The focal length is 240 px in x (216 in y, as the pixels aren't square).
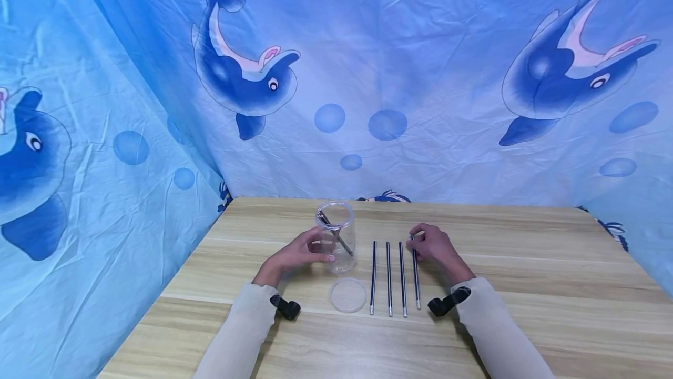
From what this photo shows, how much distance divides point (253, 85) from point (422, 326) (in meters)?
0.63

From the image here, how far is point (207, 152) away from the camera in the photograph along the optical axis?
0.72m

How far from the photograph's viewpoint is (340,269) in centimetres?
54.7

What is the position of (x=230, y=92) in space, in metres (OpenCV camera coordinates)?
(-0.248, -0.240, 0.544)

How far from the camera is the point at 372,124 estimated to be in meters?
0.57

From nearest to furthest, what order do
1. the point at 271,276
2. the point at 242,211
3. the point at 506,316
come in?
the point at 506,316
the point at 271,276
the point at 242,211

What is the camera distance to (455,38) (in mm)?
412

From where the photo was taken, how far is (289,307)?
453 mm

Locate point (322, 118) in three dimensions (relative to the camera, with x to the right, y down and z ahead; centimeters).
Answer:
(-4.5, -18.3, 56.4)

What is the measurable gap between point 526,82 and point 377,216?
454 millimetres

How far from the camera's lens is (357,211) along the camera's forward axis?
0.71m

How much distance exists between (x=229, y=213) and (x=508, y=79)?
0.77 meters

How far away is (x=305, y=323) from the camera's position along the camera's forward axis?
458 mm

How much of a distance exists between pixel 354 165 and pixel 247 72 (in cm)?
33.5

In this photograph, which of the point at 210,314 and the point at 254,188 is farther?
the point at 254,188

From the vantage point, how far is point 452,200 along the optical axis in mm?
688

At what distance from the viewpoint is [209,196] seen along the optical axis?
68.5 cm

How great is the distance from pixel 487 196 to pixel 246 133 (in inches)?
26.22

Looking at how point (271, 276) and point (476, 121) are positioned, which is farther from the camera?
point (476, 121)

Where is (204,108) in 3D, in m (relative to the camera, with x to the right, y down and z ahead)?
(-0.328, -0.213, 0.584)

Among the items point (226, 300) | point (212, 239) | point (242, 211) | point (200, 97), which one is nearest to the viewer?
point (226, 300)

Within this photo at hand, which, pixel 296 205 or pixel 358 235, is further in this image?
pixel 296 205

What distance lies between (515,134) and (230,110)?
651mm
